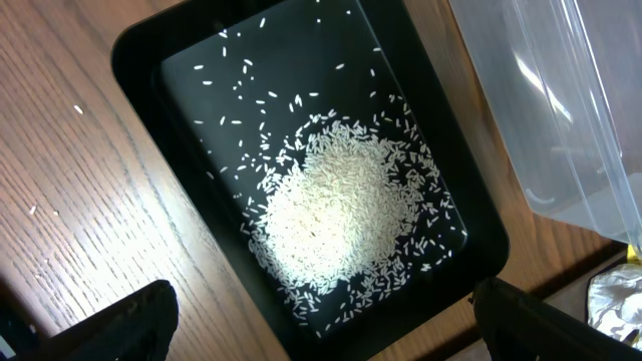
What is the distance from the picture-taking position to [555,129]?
0.731ft

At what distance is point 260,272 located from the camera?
0.255 metres

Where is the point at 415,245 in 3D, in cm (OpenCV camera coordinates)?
(7.9, 5.4, 27.8)

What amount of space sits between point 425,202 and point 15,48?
12.36 inches

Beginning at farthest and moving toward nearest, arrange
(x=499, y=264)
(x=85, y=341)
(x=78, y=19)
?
(x=499, y=264)
(x=78, y=19)
(x=85, y=341)

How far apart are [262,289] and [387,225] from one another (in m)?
0.113

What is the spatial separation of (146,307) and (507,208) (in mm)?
300

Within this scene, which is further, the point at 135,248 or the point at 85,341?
the point at 135,248

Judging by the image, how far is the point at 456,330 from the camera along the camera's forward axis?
29.6 cm

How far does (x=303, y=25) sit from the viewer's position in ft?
0.795

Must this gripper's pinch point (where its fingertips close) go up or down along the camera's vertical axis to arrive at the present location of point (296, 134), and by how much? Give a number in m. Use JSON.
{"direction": "up", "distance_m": 0.069}

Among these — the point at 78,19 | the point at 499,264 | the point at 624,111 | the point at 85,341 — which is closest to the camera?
the point at 85,341

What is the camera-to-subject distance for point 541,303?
7.4 centimetres

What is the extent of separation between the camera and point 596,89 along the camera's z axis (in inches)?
7.31

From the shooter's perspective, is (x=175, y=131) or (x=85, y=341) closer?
(x=85, y=341)

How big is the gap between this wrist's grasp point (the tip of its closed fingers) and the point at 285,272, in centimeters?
17.1

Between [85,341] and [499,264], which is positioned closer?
[85,341]

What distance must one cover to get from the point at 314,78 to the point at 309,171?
0.071 m

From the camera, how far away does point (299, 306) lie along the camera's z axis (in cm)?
26.4

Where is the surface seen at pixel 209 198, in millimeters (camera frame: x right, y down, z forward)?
(-84, 12, 239)

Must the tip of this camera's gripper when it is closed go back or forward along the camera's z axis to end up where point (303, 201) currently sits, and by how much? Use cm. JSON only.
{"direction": "forward", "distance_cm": 16.0}

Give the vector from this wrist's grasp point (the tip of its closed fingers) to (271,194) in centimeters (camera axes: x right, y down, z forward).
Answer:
(-3.9, -2.4, 15.5)

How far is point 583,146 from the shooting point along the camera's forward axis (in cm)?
20.8

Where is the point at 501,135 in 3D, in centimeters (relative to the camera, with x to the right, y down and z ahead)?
(15.6, -4.0, 28.5)

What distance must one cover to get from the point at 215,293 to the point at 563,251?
322 millimetres

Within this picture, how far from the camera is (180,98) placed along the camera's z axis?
0.761 feet

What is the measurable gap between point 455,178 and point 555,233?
13.1cm
